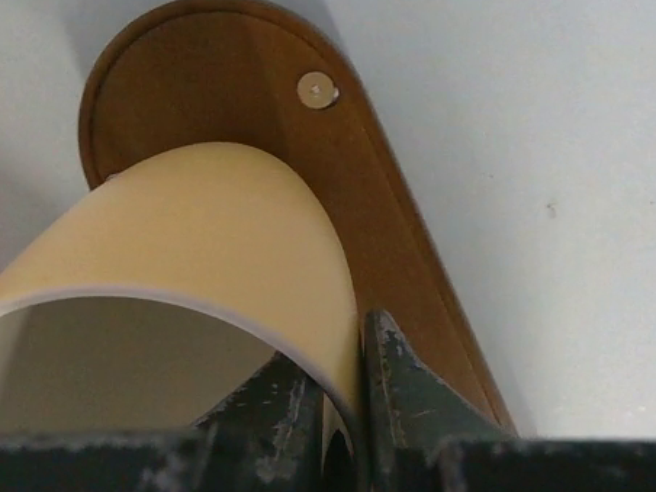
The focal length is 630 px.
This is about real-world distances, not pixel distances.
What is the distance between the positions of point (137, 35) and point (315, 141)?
0.07 metres

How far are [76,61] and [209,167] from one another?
111 millimetres

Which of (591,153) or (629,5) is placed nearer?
(629,5)

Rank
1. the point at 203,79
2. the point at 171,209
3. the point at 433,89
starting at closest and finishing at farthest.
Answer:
the point at 171,209
the point at 203,79
the point at 433,89

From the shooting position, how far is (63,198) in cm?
24.8

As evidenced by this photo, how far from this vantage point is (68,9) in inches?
8.57

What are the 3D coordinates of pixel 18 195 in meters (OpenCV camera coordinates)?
(-0.122, -0.020, 0.249)

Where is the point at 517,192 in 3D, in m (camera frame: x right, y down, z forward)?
(0.072, -0.020, 0.236)

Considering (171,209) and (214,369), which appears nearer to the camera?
(171,209)

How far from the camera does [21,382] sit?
12.6 centimetres

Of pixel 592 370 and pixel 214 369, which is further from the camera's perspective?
pixel 592 370

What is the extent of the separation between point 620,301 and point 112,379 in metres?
0.20

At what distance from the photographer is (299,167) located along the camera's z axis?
0.692 ft

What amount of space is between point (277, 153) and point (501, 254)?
0.328ft

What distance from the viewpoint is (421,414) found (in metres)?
0.08

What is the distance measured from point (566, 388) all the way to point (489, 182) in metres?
0.10

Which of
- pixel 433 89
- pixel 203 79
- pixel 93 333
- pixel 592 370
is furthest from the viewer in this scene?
pixel 592 370

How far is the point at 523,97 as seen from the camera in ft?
0.72

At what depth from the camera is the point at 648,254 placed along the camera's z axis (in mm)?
243

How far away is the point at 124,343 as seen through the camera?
150 millimetres

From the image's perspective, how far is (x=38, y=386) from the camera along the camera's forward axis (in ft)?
0.43

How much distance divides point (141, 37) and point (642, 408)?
0.839ft

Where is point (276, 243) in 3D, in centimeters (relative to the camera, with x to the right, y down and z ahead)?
(-1.0, -0.1, 11.9)
